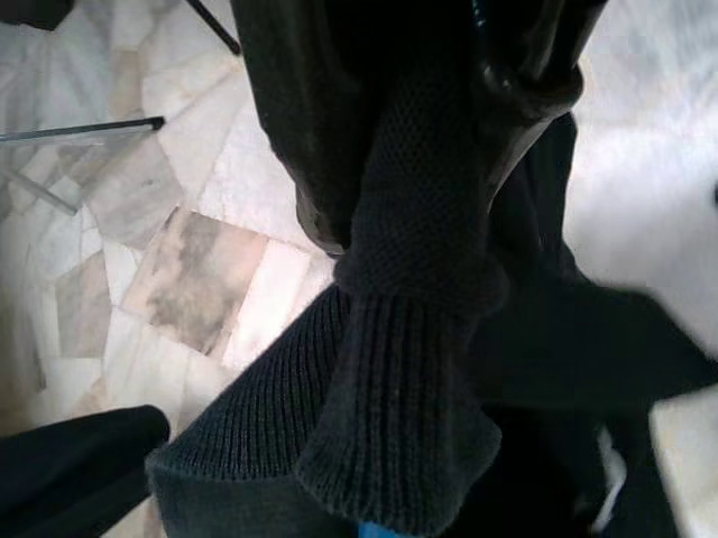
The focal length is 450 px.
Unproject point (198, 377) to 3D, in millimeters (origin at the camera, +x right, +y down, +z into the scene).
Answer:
(-366, 228, 1015)

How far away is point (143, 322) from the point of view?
1.105 meters

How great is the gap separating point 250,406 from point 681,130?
2.400 feet

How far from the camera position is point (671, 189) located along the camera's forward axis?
0.611m

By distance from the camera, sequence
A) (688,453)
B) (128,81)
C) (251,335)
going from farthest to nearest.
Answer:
(128,81) > (251,335) > (688,453)

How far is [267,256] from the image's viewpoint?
36.43 inches

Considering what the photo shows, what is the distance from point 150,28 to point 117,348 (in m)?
0.798

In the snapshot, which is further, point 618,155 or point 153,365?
point 153,365

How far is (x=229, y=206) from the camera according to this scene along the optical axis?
38.27 inches

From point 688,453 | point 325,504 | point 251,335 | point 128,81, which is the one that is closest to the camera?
point 325,504

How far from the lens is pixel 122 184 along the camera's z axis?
1.133 meters

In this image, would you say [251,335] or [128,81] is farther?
[128,81]

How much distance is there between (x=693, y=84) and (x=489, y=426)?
73.7cm

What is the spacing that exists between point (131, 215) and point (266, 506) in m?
1.197

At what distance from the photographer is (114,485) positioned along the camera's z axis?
0.763 metres

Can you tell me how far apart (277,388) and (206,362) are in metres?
0.994

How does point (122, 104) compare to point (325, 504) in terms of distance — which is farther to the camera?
point (122, 104)

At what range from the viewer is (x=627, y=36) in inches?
25.07

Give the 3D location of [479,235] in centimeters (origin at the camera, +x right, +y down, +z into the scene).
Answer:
(1.6, -0.5, 5.9)

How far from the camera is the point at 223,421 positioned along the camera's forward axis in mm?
82

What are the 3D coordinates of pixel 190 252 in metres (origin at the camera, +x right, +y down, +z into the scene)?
(-0.388, -0.055, 1.025)

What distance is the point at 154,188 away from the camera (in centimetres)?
108.0

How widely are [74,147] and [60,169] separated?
8.9 cm
